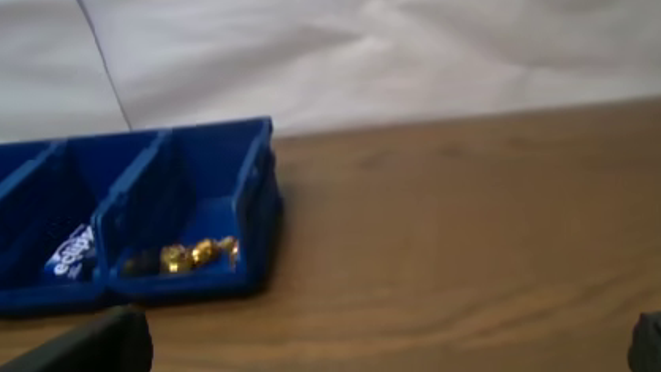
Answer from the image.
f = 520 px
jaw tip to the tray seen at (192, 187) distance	45 centimetres.
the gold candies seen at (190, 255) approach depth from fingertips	24 centimetres.
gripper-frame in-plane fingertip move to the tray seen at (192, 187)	Left: 20 centimetres / down: 19 centimetres.
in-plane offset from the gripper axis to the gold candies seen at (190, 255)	Left: 16 centimetres / down: 18 centimetres.
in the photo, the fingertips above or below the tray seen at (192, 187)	Below.
